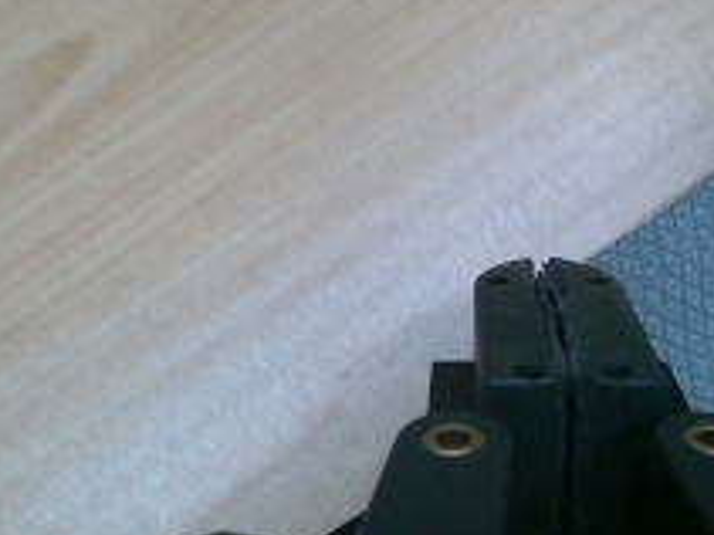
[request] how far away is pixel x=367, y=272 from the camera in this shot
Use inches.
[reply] 5.0 inches
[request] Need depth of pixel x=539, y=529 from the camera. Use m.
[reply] 0.075 meters
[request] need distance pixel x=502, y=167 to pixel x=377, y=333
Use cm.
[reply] 3.8 centimeters
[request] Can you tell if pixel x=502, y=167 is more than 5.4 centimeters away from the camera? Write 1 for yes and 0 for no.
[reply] 1
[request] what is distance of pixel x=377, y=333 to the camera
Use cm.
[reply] 12.2 centimeters
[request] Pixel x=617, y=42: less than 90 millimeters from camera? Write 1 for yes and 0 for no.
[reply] 0
